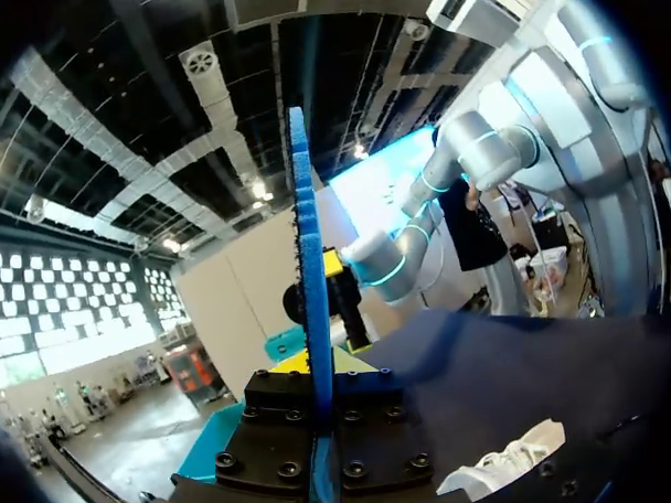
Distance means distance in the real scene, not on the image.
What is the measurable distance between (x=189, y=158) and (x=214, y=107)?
139.7 centimetres

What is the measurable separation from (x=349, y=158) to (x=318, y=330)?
7.317m

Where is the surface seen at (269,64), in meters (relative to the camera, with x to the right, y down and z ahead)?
(-1.207, -3.591, 3.260)

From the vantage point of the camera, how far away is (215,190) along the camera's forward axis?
5.861 metres

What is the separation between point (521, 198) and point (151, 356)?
908.7 centimetres

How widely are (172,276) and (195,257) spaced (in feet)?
3.861

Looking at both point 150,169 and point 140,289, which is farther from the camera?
point 140,289

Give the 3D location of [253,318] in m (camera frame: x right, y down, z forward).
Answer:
(-0.846, 0.687, 2.236)

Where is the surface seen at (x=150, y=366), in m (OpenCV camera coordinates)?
(-5.544, 3.441, 4.713)

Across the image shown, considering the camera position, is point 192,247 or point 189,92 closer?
point 189,92

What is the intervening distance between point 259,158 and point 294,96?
202.2cm

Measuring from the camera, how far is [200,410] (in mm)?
2945

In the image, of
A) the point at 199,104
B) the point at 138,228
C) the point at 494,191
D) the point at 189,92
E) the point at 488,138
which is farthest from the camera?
the point at 138,228

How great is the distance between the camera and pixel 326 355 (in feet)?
0.243

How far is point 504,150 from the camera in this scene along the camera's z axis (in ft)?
1.148

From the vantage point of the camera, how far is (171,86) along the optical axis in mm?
2565

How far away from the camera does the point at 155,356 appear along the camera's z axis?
16.035ft

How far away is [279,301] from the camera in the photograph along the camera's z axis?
2243 millimetres

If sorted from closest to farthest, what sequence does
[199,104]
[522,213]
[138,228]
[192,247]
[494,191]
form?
1. [522,213]
2. [494,191]
3. [199,104]
4. [138,228]
5. [192,247]

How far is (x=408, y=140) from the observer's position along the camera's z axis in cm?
169.7

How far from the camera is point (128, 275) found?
5.098 meters

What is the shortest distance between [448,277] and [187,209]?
6.360 metres
